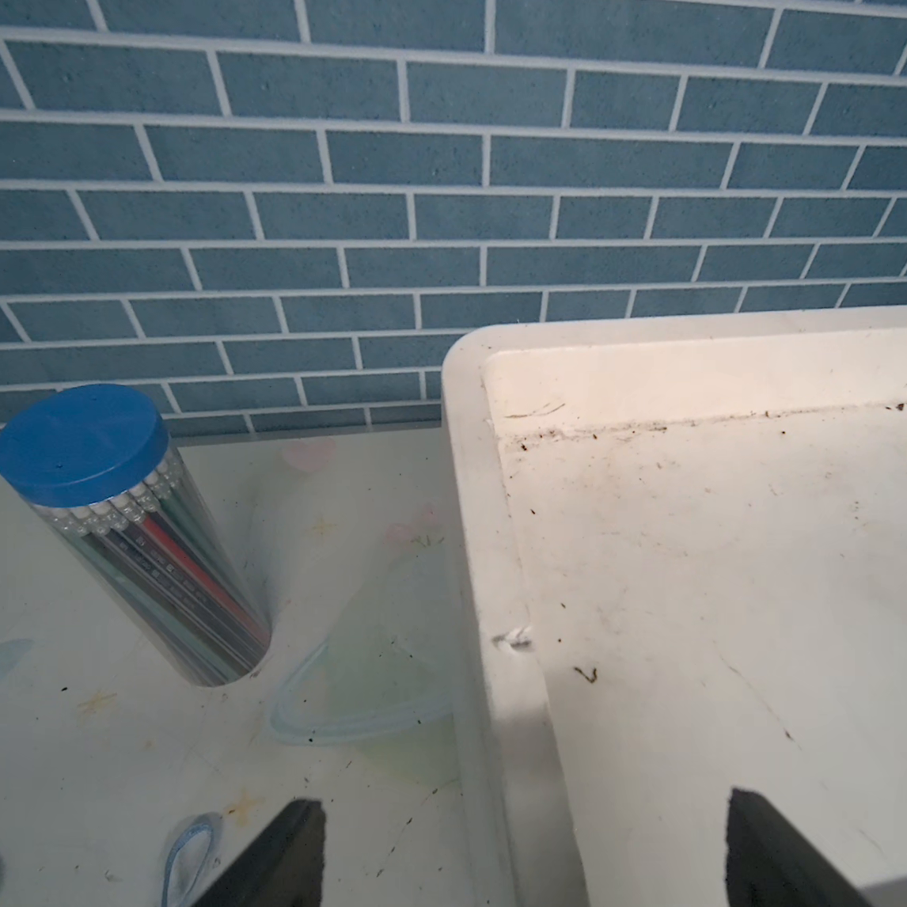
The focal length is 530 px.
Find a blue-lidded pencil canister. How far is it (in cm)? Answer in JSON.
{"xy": [88, 458], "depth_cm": 24.6}
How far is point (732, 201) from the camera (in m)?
0.48
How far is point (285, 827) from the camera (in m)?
0.09
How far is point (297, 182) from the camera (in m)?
0.41
